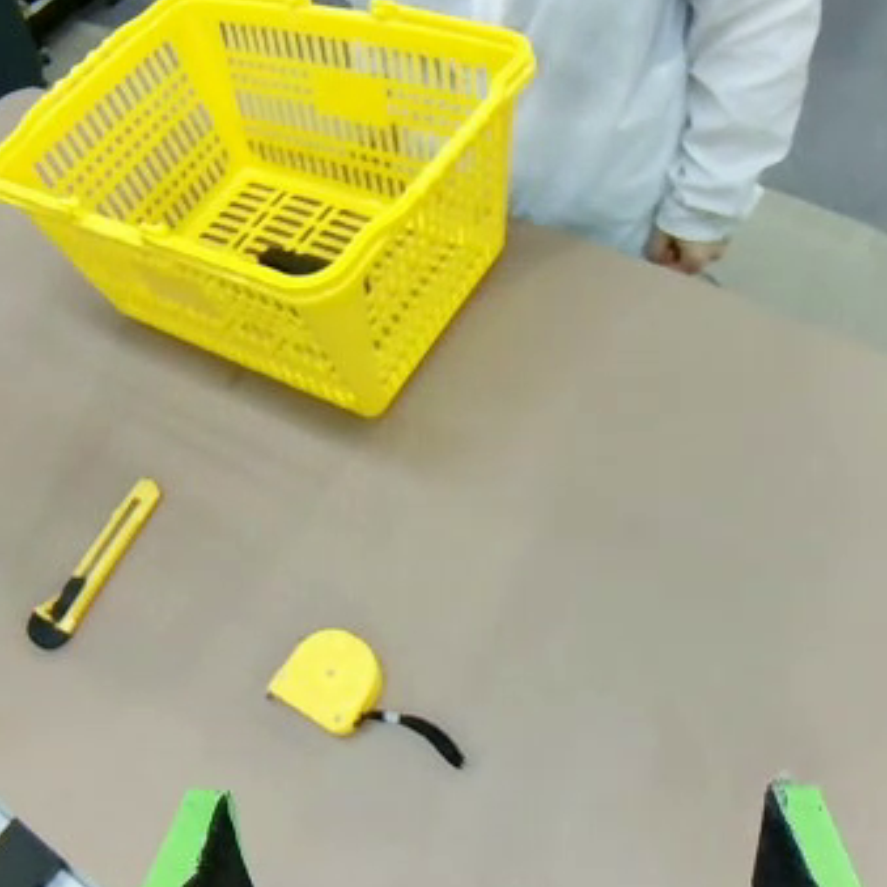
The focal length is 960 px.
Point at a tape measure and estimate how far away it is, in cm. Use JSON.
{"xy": [330, 678], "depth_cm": 56.8}
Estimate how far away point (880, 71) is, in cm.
213.3
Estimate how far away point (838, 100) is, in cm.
209.2
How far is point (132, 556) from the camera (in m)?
0.650
